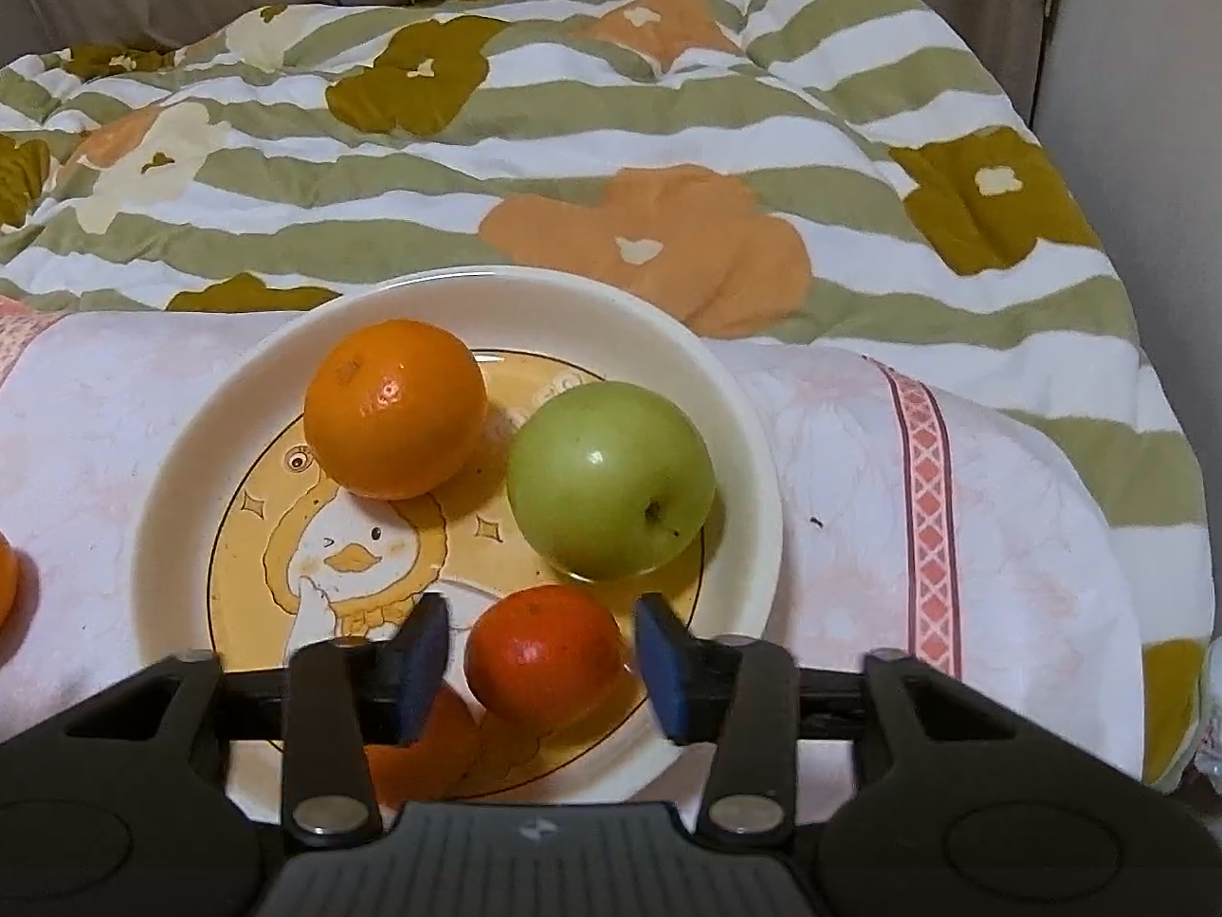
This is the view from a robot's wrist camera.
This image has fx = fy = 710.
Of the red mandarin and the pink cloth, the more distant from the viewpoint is the pink cloth.
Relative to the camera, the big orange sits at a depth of 20cm.
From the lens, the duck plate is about 19cm away.
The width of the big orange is 6cm.
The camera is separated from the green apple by 17cm.
